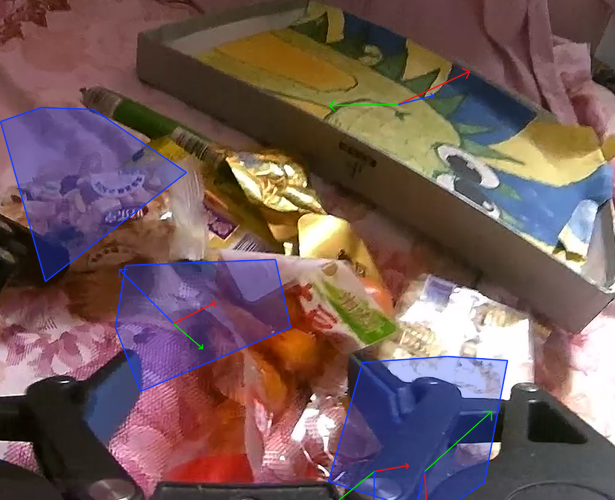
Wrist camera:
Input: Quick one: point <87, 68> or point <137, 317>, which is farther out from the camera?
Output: Point <87, 68> is further away.
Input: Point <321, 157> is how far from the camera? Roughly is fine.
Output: Roughly 263 mm from the viewpoint.
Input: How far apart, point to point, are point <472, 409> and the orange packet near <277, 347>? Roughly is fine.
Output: About 93 mm.
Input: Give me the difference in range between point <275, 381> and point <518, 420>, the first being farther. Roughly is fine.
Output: It's 83 mm farther away.
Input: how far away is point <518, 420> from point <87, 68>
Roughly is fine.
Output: approx 345 mm
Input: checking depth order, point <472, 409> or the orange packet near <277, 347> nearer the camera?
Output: Point <472, 409> is closer.
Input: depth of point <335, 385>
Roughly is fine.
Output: Around 192 mm.
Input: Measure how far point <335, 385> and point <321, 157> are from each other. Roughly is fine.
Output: My estimate is 133 mm.
